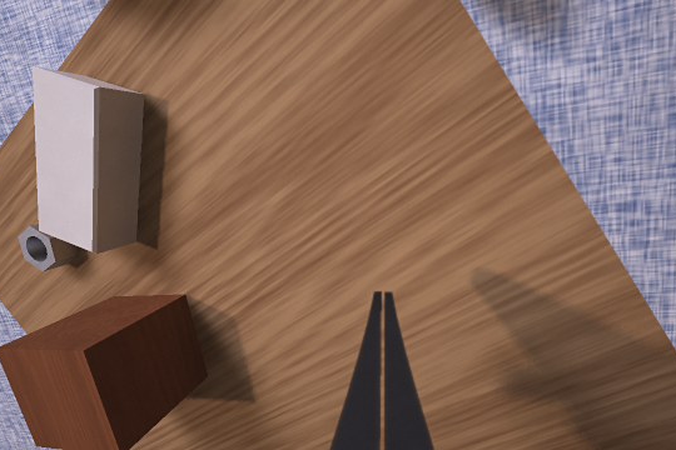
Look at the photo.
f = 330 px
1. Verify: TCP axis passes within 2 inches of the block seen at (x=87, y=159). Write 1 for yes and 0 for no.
0
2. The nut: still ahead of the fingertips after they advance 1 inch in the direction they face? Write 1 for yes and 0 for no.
1
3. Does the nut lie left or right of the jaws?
Left.
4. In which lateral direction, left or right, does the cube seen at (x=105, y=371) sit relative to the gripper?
Left.
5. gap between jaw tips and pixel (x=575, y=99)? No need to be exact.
~4 inches.
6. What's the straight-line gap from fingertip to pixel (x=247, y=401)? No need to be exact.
~6 inches.
